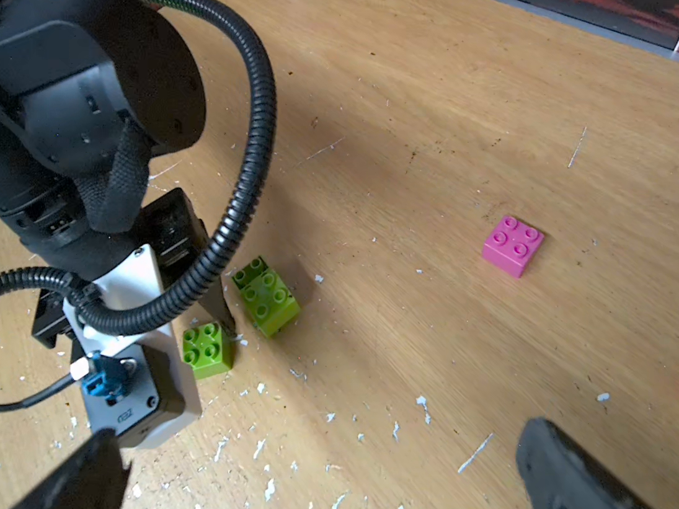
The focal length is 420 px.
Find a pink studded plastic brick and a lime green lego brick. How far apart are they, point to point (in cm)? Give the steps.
Pink studded plastic brick: pixel (511, 245), depth ≈ 31.1 cm
Lime green lego brick: pixel (205, 343), depth ≈ 32.0 cm
Difference across the image ≈ 24.1 cm
Depth difference = 32.0 − 31.1 = 0.9 cm
Straight-line distance = √(difference across the image² + depth difference²) = √(24.1² + 0.9²) = 24.1 cm
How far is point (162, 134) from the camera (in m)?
0.163
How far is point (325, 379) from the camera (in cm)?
30.3
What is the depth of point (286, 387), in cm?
30.6
